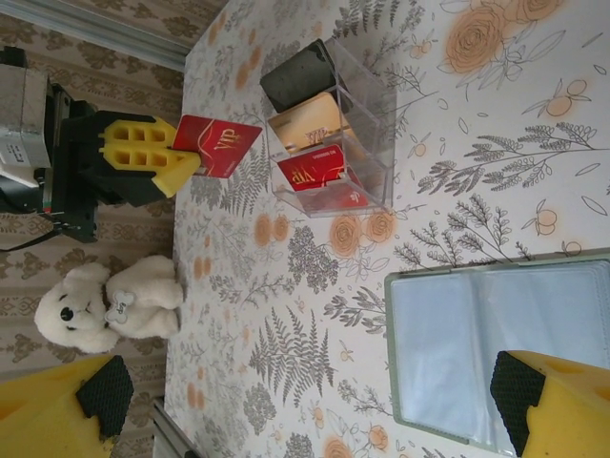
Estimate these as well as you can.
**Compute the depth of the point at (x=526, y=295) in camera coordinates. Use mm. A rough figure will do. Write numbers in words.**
one hundred ninety-four millimetres

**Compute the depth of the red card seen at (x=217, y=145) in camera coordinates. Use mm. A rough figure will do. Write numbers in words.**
two hundred seventy millimetres

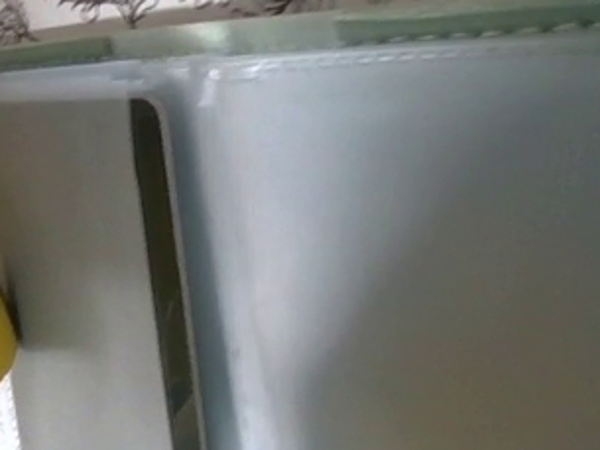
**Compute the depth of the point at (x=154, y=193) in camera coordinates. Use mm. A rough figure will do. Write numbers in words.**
one hundred six millimetres

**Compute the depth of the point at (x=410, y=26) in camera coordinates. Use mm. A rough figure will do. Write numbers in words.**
seventy-seven millimetres

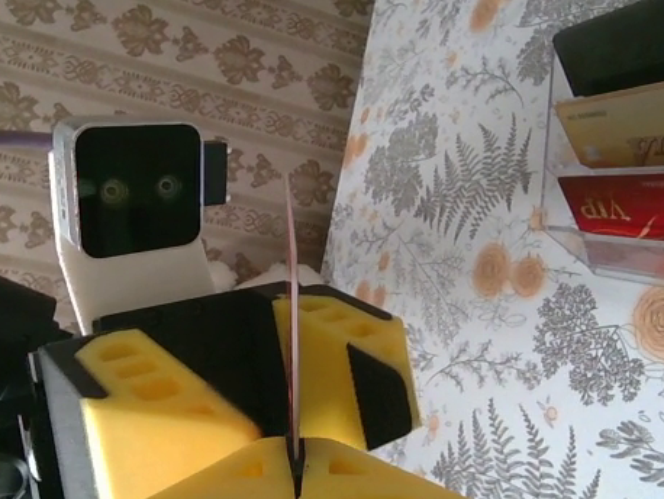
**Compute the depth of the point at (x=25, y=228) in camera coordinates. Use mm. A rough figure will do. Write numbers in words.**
six hundred eighty-three millimetres

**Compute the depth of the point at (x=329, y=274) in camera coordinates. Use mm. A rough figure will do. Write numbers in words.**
seven hundred twenty-five millimetres

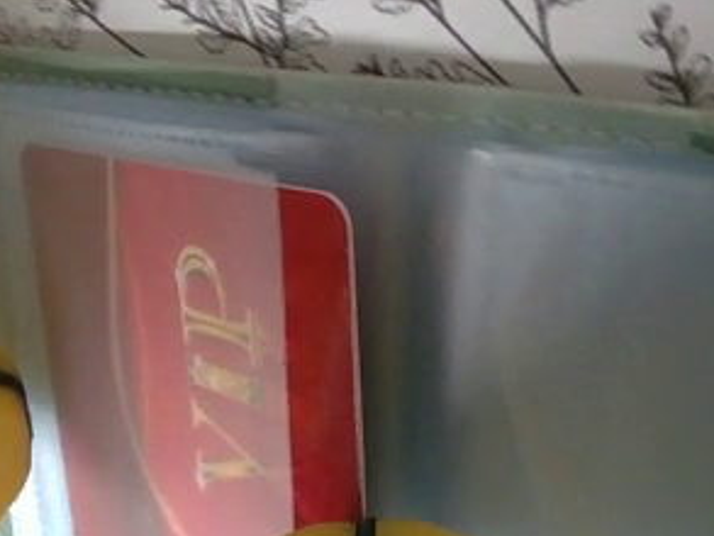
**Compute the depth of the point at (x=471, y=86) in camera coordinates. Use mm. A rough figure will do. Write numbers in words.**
ninety-four millimetres

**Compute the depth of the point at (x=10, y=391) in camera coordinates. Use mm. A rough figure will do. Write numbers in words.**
one hundred seventeen millimetres

